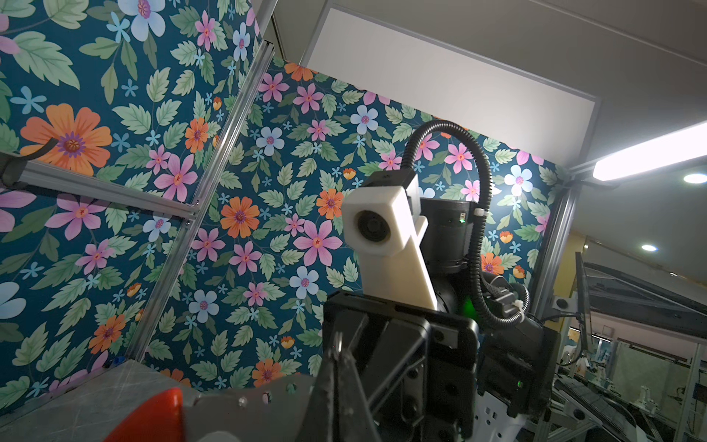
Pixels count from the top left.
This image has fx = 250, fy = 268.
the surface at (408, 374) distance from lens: 136 mm
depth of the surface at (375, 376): 121 mm
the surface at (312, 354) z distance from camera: 716 mm
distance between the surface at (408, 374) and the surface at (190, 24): 681 mm
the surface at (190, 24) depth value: 507 mm
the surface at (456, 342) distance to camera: 144 mm
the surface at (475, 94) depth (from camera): 801 mm
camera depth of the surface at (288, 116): 779 mm
